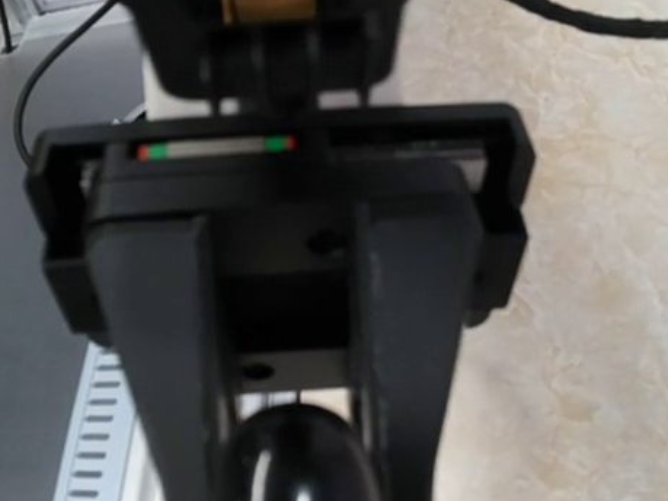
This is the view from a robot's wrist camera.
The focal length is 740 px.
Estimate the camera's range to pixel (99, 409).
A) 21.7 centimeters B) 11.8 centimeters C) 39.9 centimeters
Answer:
C
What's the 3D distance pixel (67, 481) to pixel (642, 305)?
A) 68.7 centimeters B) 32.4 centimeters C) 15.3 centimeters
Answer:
B
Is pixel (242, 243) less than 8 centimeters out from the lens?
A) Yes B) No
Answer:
B
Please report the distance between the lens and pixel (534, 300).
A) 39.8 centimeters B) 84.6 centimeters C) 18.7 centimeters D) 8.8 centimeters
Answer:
A
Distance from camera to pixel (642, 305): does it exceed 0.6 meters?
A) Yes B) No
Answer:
B
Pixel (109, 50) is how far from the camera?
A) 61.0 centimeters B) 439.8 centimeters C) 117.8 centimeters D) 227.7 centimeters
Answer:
A
